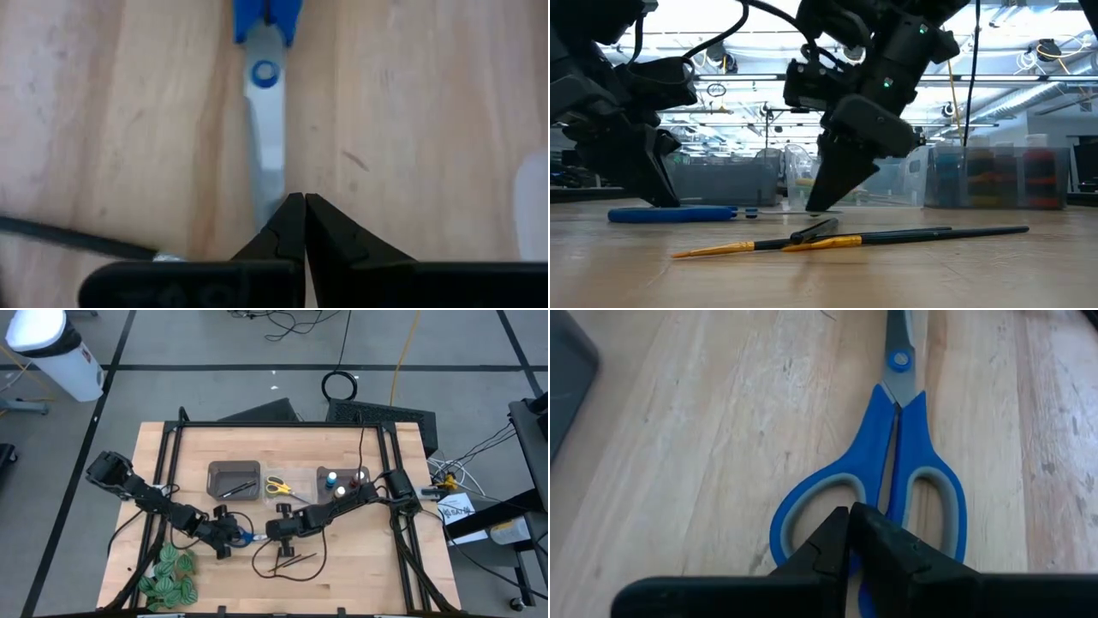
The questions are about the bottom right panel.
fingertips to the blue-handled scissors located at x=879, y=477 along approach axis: 14 mm.
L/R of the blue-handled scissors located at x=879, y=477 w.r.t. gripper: Right.
